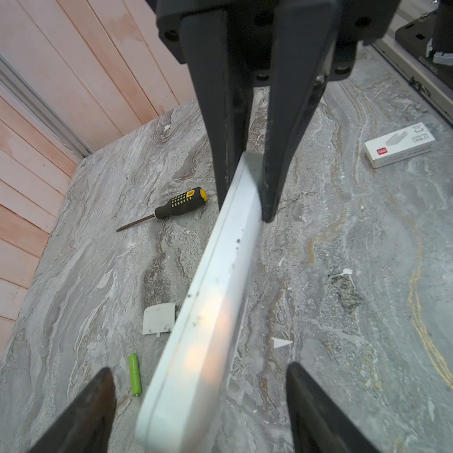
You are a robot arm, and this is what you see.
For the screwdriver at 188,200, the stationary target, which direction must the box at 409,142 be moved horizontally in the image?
Left
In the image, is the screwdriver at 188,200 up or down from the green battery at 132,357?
Up
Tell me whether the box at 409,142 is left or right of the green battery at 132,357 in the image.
Right
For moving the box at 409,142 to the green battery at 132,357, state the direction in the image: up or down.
Down
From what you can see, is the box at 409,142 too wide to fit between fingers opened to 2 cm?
Yes
